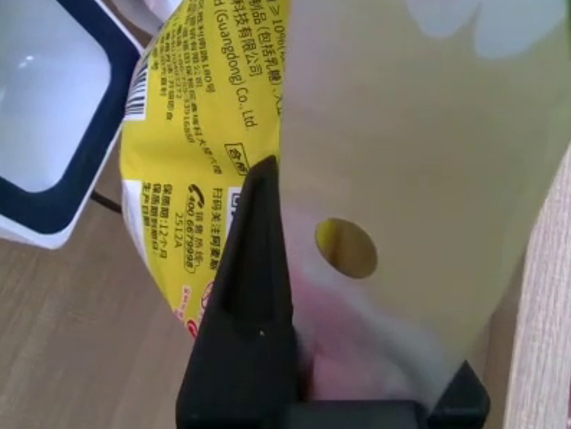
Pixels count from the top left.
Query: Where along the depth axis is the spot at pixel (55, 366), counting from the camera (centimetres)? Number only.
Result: 25.1
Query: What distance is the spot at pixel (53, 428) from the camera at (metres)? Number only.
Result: 0.257
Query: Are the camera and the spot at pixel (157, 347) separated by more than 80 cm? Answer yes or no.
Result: No.
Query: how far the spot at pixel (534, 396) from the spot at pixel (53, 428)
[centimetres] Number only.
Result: 25.5
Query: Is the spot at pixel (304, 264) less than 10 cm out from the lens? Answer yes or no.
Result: Yes.
